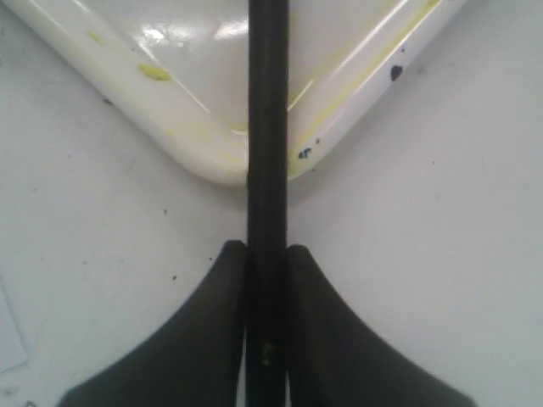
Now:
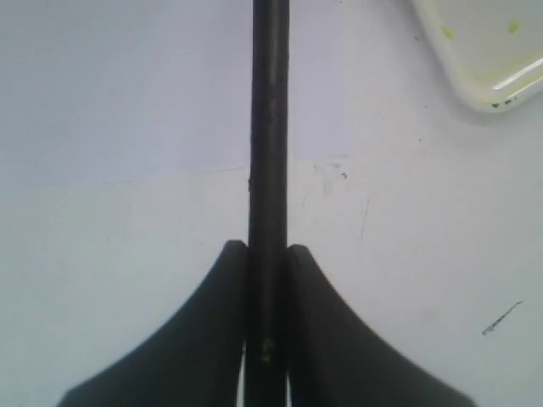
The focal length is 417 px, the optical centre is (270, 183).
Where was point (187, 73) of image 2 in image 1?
out of view
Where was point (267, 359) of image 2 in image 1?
moved
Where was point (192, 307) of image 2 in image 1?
on the gripper
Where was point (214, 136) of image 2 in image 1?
out of view
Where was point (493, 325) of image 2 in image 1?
out of view
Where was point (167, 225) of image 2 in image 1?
out of view
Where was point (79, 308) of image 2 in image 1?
out of view
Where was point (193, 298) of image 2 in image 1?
on the gripper
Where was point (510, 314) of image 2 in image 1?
out of view
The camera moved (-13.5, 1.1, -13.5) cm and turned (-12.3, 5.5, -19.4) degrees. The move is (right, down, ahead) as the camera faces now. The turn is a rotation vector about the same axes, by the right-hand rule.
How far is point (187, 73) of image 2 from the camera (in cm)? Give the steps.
Match in image 1: out of view, so can't triangulate
Depth ≈ 23.3 cm
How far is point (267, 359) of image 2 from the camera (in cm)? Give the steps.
Match in image 1: it moved, so can't triangulate
Depth ≈ 9.9 cm
